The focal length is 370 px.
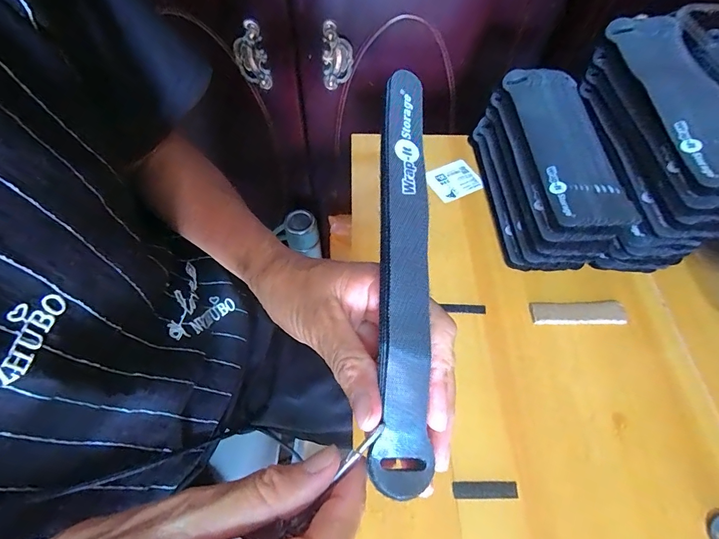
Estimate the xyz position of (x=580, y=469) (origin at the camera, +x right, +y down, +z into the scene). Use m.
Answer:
(0.175, 0.159, 0.296)

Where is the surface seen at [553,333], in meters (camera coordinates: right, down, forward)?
(0.179, 0.059, 0.344)

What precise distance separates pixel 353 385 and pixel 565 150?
0.31m

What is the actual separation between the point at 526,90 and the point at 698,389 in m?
0.33

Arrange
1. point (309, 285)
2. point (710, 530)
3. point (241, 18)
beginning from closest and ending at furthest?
point (309, 285) → point (710, 530) → point (241, 18)

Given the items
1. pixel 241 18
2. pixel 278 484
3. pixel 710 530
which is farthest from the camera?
pixel 241 18

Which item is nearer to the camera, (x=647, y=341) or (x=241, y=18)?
(x=647, y=341)

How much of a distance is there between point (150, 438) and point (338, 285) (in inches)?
8.04

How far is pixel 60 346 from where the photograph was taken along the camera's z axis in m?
0.19

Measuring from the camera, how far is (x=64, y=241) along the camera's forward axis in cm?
18.1

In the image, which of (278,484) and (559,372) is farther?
(559,372)

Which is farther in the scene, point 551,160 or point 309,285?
point 551,160

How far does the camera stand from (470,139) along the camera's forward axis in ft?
1.54

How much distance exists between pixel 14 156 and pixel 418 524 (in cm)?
31.2

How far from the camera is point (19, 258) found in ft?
0.54

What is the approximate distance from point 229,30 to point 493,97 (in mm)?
340

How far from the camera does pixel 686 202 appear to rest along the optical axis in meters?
0.30

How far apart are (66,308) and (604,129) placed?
0.46 meters

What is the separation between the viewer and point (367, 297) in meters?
0.19

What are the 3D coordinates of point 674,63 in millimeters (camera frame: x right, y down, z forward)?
(291, -190, 345)

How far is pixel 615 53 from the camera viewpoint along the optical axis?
1.201 ft

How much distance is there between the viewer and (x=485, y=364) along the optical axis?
333 mm

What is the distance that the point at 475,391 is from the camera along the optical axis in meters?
0.32
